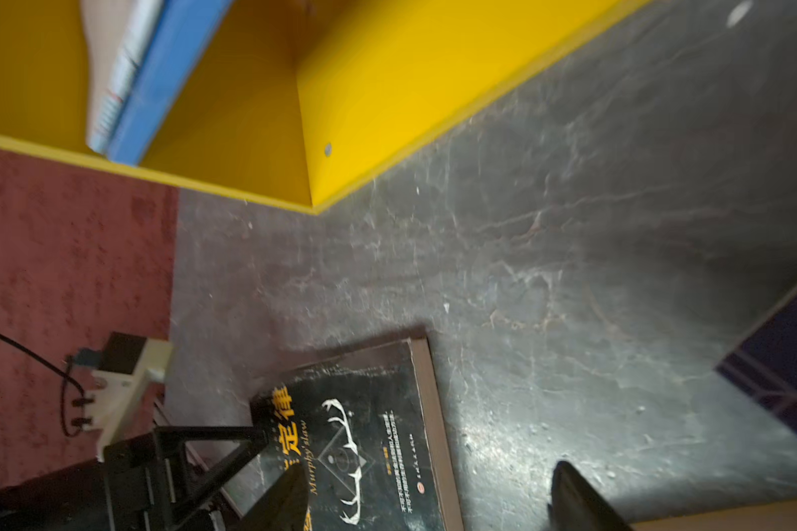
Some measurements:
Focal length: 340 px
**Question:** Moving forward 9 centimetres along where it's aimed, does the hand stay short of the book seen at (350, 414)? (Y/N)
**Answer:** Y

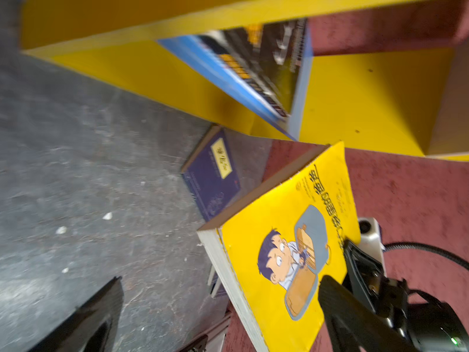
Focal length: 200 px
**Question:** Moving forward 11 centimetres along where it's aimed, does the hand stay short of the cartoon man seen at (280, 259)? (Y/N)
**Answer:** N

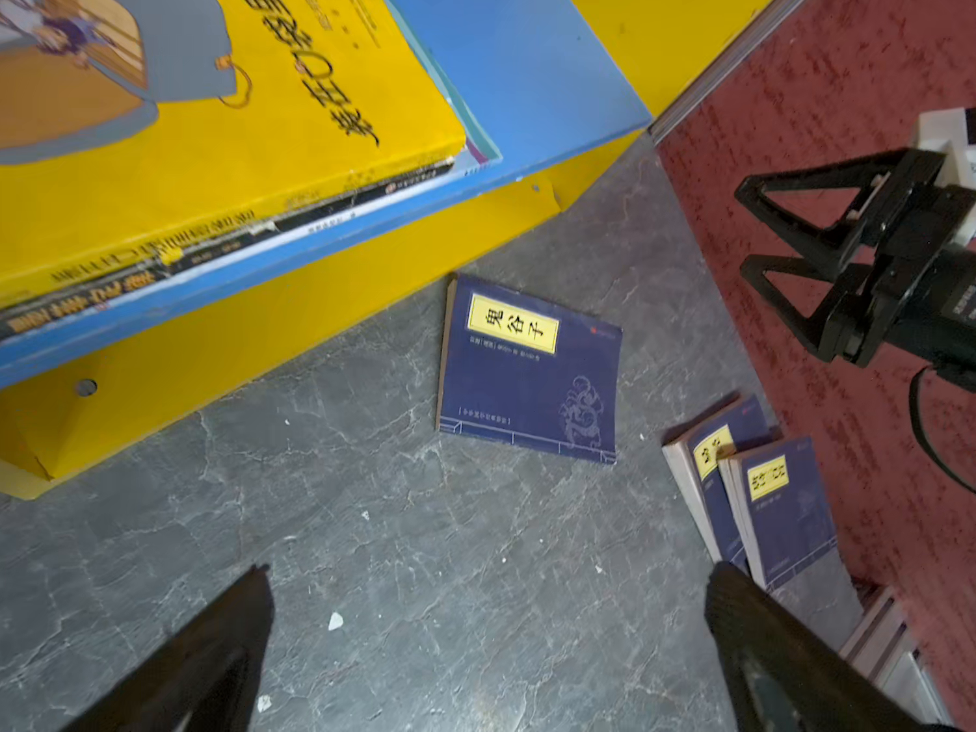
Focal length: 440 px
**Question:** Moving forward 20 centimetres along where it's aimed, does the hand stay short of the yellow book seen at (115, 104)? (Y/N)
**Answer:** N

